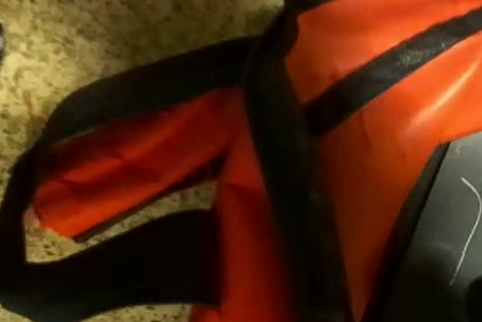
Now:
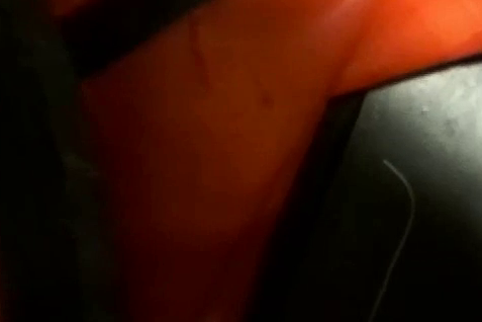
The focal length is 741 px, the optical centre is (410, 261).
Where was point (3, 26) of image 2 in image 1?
[284, 136]
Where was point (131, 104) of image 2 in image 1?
[329, 161]
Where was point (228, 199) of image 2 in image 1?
[379, 211]
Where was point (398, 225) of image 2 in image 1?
[472, 217]
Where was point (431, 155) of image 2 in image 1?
out of view
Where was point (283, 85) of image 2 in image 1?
[410, 145]
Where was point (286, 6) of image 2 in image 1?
[412, 101]
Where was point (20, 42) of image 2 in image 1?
[293, 144]
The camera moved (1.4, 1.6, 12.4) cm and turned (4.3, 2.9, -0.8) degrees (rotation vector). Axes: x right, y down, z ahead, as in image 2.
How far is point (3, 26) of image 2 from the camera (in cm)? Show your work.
Match in image 1: (284, 136)
Lens distortion: small
Corrected for the turn = (284, 136) rotated by (-4.3, -2.9, 0.8) degrees = (248, 190)
Disparity in x = 248 − 3 = 245 px
Pixels from centre = 248 − 410 = -162 px
Depth = (focal length × move right − pixels from centre × move ahead) ÷ disparity = (741 × 1.4 − (-162) × 12.4) ÷ 245 = (1037.4 − (-2008.8)) ÷ 245 = 3046.2 ÷ 245 = 12.4 cm
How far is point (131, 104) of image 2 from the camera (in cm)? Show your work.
Match in image 1: (329, 161)
Lens distortion: small
Corrected for the turn = (329, 161) rotated by (-4.3, -2.9, 0.8) degrees = (293, 215)
Disparity in x = 293 − 131 = 162 px
Pixels from centre = 293 − 410 = -117 px
Depth = (focal length × move right − pixels from centre × move ahead) ÷ disparity = (741 × 1.4 − (-117) × 12.4) ÷ 162 = (1037.4 − (-1450.8)) ÷ 162 = 2488.2 ÷ 162 = 15.4 cm
